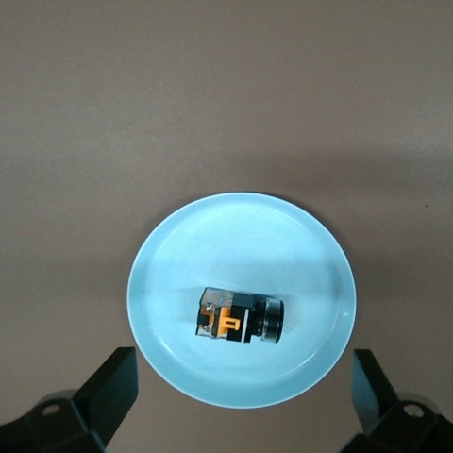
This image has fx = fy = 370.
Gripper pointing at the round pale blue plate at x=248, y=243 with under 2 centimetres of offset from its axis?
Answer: no
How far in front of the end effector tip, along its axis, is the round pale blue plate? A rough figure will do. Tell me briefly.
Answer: Around 14 centimetres forward.
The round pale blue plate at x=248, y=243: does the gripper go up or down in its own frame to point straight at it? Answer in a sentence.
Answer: It's up.
